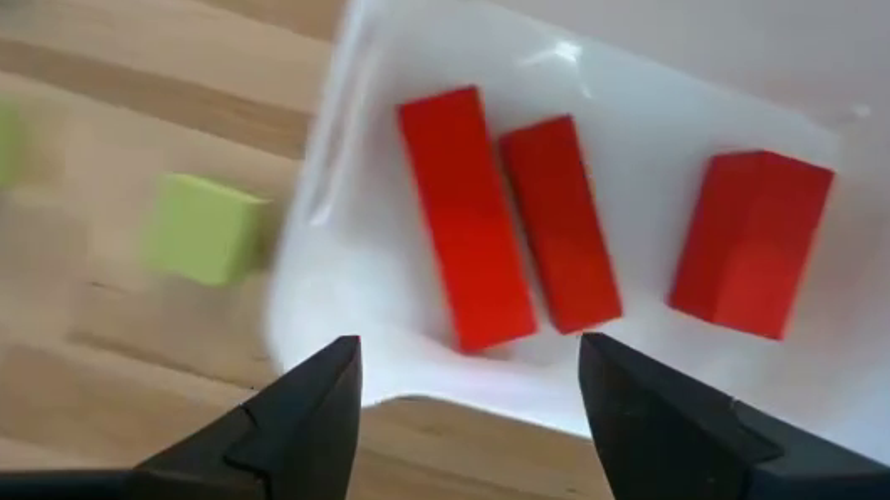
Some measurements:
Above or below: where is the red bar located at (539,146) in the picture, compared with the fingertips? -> Above.
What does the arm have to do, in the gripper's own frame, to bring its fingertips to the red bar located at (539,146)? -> Right by 1.2 in, up by 1.0 in, forward by 4.1 in.
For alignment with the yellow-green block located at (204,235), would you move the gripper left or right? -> Left.
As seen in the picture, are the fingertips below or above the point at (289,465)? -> Above.
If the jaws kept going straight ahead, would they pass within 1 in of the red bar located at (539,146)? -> No.
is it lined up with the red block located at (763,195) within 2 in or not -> No.
